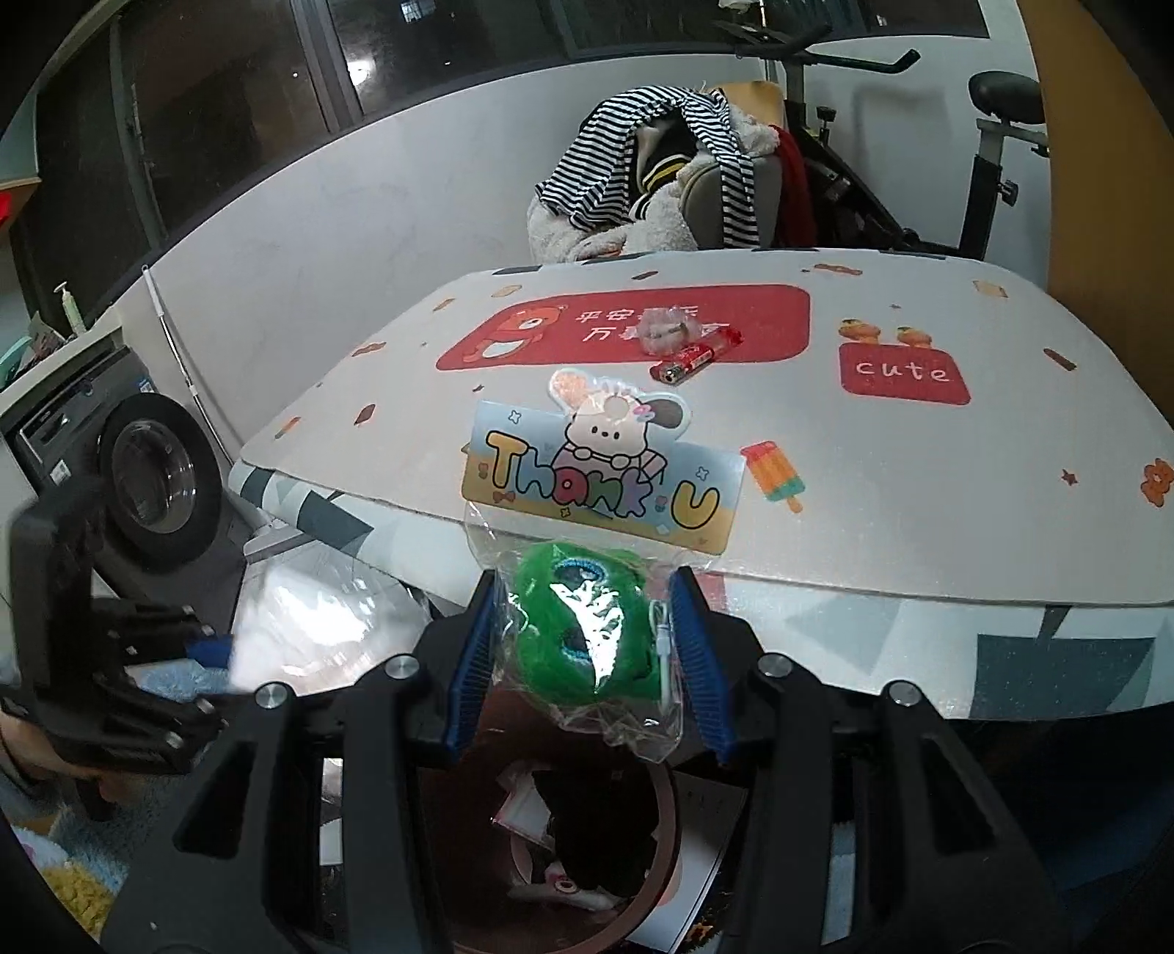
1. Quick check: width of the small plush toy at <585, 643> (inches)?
approx. 1.2 inches
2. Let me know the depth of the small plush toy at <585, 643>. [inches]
approx. 3.9 inches
